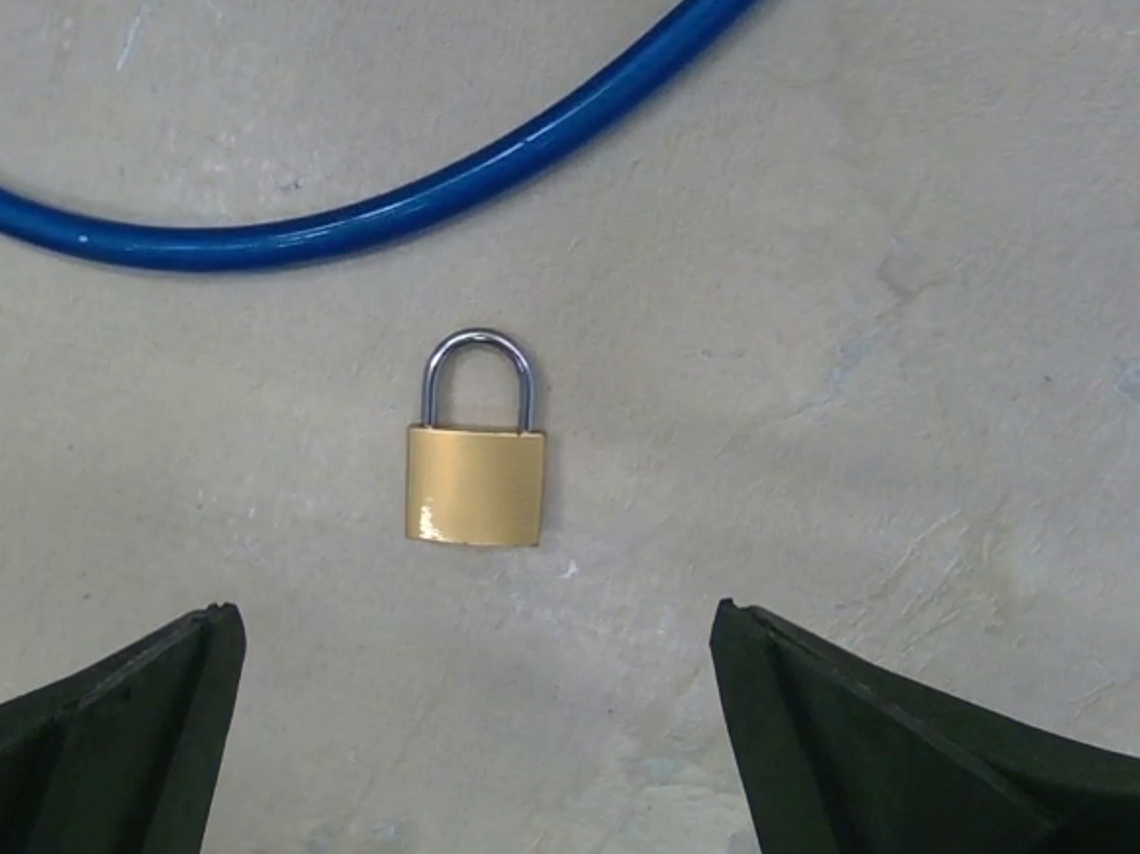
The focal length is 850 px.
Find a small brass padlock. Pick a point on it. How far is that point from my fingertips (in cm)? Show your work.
Where the fingertips would meet: pixel (478, 604), depth ≈ 14.8 cm
Small brass padlock: pixel (476, 467), depth ≈ 22.5 cm
Forward = object depth - fingertip depth = 22.5 - 14.8 = 7.7 cm
Right of the fingertips ≈ -0.1 cm
Down from the fingertips ≈ -2.3 cm
Distance = sqrt(forward^2 + right^2 + down^2) = sqrt(7.7^2 + (-0.1)^2 + (-2.3)^2) = 8.0 cm
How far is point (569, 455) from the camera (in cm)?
23.3
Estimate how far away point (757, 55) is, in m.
0.204
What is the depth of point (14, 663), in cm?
27.0
